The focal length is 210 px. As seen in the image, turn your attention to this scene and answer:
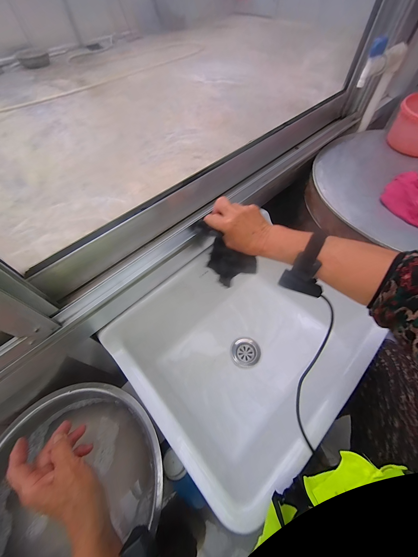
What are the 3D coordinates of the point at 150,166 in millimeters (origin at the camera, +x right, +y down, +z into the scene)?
(-496, -945, 1811)

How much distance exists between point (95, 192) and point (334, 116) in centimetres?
158.8

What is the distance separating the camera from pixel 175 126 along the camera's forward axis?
2.27 m

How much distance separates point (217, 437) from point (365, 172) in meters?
0.78

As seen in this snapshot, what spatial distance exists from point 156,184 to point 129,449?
167.2 cm

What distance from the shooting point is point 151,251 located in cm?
42.6

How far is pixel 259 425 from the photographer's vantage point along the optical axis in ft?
1.75

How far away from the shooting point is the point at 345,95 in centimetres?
63.2

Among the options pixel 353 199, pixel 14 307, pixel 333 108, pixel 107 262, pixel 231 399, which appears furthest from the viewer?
pixel 333 108

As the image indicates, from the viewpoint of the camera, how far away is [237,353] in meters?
0.66

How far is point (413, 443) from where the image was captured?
0.37m

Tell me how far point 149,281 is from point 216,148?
1.93 metres

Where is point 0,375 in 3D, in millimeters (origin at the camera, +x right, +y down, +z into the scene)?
(-303, 141, 311)

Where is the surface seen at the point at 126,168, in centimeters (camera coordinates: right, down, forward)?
(-66.3, -89.2, 172.8)

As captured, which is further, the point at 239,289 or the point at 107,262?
the point at 239,289

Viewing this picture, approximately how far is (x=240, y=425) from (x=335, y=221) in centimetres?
54.3

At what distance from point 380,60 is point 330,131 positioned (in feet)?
0.65

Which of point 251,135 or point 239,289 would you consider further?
point 251,135

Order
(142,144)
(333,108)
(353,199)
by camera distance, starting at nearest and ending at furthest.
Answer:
(353,199) < (333,108) < (142,144)

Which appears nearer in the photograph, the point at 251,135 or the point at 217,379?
the point at 217,379

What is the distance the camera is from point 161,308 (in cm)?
54.6

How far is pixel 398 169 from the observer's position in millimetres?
576

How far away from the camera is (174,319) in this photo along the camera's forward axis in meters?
0.58
